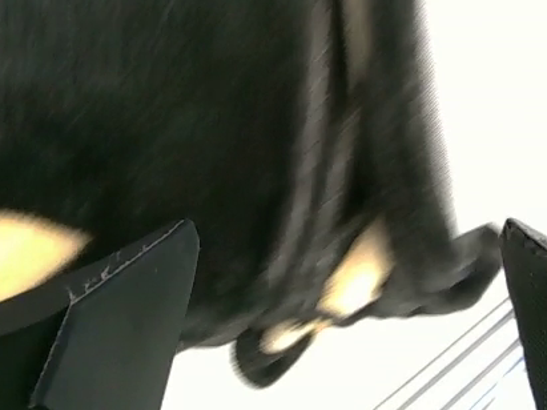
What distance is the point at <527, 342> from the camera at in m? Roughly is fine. 0.12m
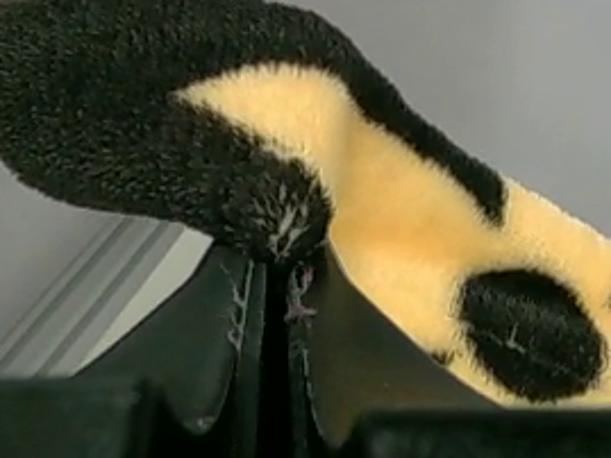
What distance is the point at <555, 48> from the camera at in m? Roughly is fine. 0.81m
